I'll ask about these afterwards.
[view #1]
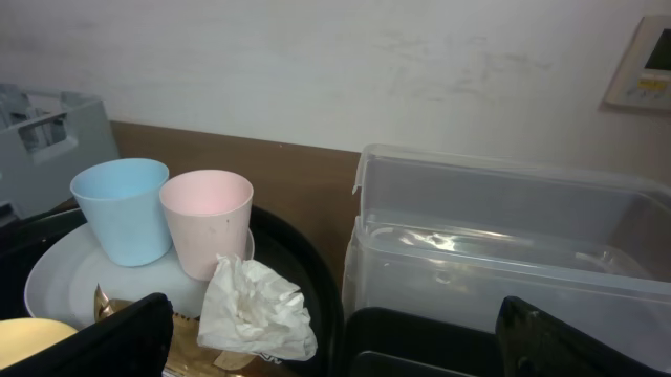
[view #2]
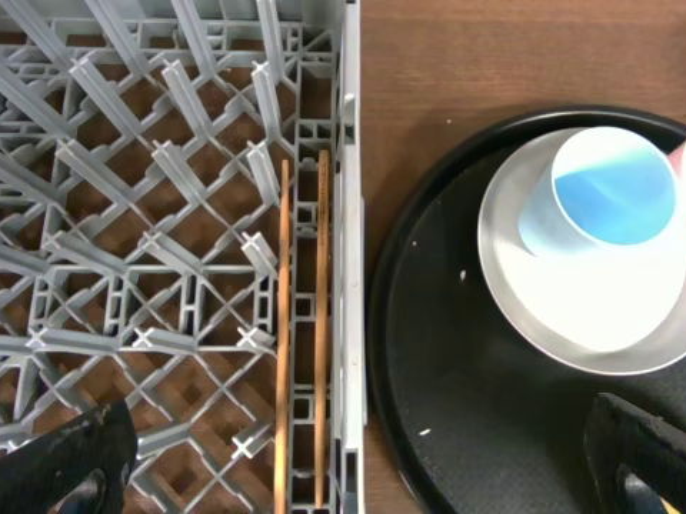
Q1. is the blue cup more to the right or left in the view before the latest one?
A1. left

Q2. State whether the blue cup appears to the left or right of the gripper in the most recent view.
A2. right

